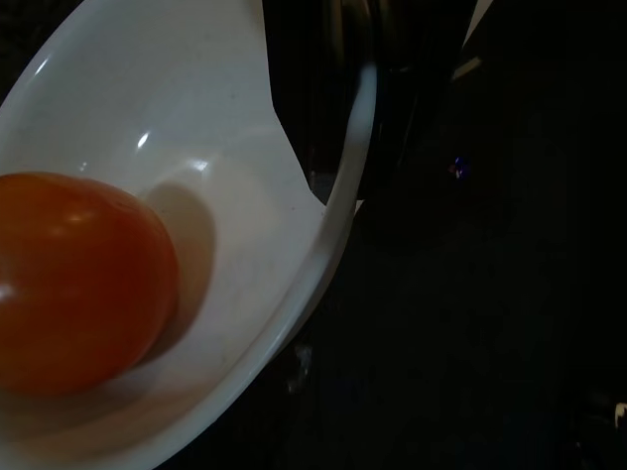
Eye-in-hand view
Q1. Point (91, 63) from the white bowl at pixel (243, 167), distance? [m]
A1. Close to 0.08 meters.

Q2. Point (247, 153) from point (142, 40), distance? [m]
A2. Close to 0.06 meters.

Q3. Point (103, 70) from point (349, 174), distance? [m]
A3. Close to 0.14 meters.

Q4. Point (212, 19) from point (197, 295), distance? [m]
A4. Close to 0.10 meters.

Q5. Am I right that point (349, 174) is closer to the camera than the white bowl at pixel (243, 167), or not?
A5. Yes.

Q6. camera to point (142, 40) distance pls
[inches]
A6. 6 inches or so.

